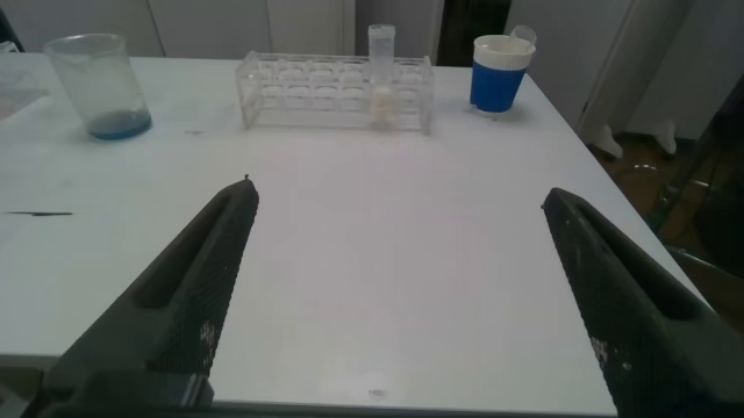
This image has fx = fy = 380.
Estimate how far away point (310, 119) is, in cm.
49.8
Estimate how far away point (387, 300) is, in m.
0.292
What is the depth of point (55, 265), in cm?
31.0
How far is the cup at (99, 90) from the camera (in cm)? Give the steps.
Physical span: about 12.1 cm
Opposite edges: (81, 35), (115, 138)
Span in the image = sqrt((115 - 81)^2 + (138 - 35)^2) = 108 px
Depth = focal length * physical span / span in the image = 380 * 12.1 / 108 = 42.6 cm
